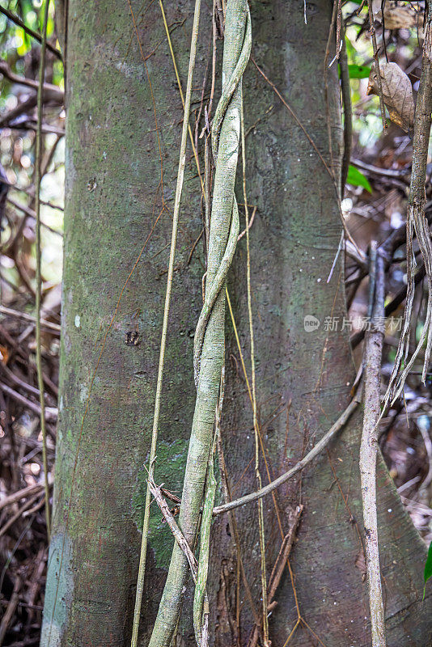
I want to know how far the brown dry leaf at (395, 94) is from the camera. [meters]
1.058 meters.
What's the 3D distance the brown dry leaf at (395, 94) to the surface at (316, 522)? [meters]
0.631 meters.
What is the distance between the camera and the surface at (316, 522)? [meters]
1.086 meters.
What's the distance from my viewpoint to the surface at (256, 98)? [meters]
1.092 meters.
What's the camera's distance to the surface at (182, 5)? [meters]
1.047 meters.
